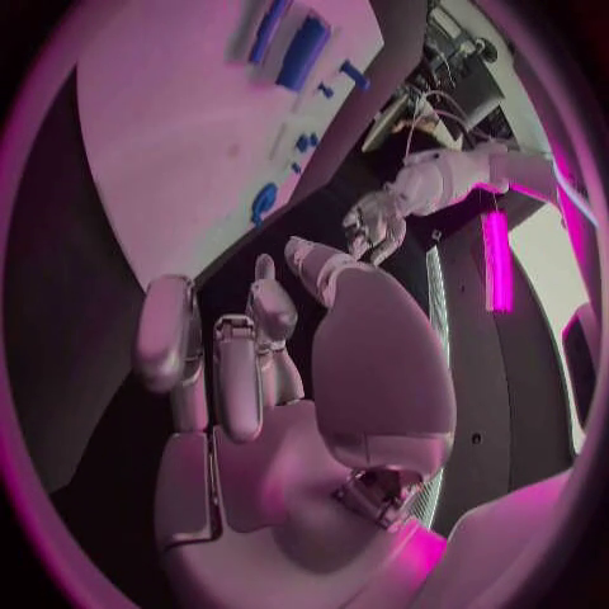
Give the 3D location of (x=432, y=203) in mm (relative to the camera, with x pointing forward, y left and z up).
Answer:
(265, -270, 166)

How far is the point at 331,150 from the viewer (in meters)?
0.441

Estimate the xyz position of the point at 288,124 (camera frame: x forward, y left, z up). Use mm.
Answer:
(186, 16, 198)

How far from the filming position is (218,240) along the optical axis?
268 millimetres

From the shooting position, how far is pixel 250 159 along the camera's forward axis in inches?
7.24

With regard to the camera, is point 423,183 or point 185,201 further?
point 423,183

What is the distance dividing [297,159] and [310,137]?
0.048 meters

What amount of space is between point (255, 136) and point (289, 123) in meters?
0.063

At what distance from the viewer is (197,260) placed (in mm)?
244

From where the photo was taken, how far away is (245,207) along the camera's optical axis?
10.63 inches

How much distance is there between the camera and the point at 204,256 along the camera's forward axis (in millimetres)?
259

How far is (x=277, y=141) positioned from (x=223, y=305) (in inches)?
11.62

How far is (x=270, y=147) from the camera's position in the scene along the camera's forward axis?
199 millimetres

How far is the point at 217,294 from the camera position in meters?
0.366

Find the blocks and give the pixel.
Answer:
(305, 52)

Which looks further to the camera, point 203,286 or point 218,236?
point 203,286

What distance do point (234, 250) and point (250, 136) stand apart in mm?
279

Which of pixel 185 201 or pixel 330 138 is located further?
pixel 330 138
